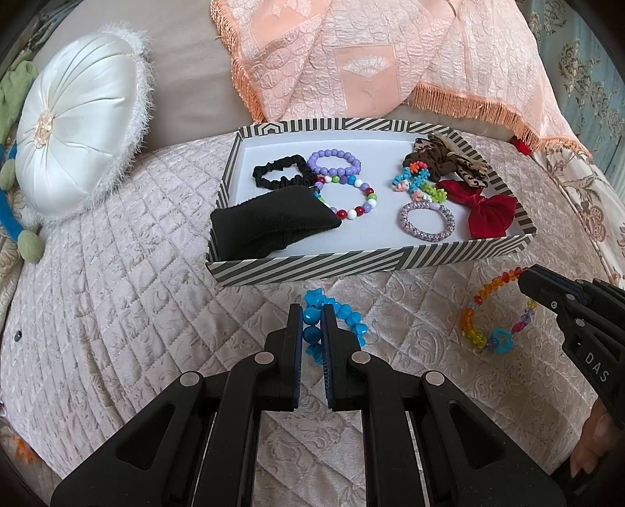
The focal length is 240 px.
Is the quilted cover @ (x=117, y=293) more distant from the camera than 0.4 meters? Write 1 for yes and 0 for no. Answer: 0
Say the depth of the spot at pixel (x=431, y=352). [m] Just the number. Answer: 0.154
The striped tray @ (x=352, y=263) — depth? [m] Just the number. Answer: 0.176
